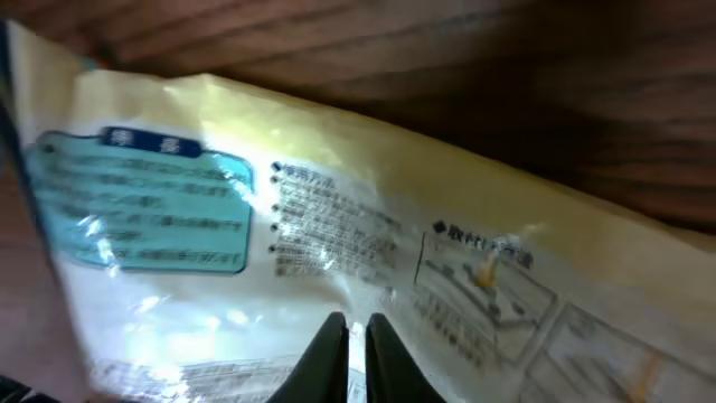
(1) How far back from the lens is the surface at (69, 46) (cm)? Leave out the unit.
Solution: 12.1
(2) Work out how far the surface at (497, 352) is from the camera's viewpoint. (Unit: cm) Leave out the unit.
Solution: 10.7
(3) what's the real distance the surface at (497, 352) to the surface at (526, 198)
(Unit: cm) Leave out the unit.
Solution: 4.9
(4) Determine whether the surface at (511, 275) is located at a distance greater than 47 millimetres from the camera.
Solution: Yes
